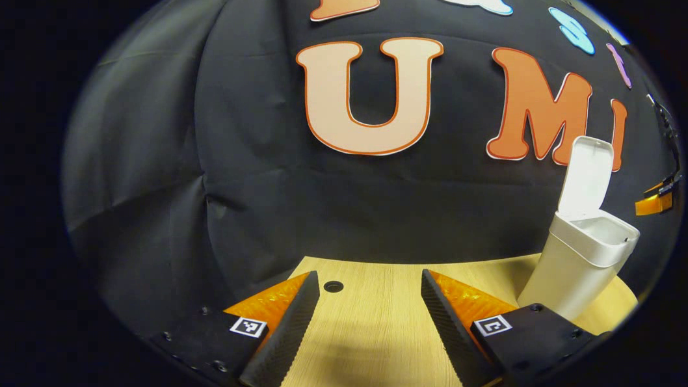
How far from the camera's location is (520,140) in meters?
0.345

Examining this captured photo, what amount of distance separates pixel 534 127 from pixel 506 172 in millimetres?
153

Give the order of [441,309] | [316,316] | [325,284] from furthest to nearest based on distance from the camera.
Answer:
[325,284], [316,316], [441,309]

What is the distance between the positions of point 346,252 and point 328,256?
78mm

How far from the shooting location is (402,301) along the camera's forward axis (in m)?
0.483

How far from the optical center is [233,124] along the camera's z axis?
451 mm

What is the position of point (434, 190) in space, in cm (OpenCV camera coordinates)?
(22.3, -0.8, 48.4)

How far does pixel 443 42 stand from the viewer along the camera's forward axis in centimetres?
30.2

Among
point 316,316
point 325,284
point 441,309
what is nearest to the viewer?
point 441,309

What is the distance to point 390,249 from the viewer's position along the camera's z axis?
61.6cm

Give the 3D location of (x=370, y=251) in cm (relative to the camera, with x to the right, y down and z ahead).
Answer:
(8.3, 21.1, 63.9)

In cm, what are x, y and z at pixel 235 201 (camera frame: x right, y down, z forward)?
(-29.4, 2.6, 50.7)

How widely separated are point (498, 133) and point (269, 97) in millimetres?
587

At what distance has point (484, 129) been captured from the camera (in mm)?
375

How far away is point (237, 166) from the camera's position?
487 mm

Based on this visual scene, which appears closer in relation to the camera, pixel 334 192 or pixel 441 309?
pixel 441 309

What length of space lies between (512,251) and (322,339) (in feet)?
2.138

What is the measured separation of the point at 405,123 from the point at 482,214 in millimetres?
350

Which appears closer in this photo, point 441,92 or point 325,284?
point 441,92

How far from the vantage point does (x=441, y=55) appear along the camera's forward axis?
1.055 ft

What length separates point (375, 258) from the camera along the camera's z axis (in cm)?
65.1

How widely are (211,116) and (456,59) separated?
1.949 ft

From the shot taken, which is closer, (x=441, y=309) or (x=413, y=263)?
(x=441, y=309)
